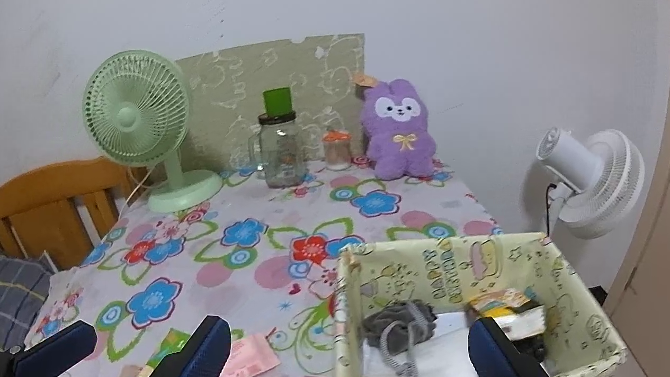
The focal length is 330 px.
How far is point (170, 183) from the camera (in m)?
0.603
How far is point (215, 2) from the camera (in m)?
0.522
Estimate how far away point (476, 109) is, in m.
0.698
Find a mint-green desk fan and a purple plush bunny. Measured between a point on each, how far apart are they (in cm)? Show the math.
Mint-green desk fan: pixel (137, 94), depth ≈ 41.0 cm
Purple plush bunny: pixel (393, 116), depth ≈ 59.6 cm
Offset in the image plane ≈ 42.5 cm
Depth offset = 59.6 − 41.0 = 18.6 cm
Distance = √(offset in the image plane² + depth offset²) = √(42.5² + 18.6²) = 46.4 cm
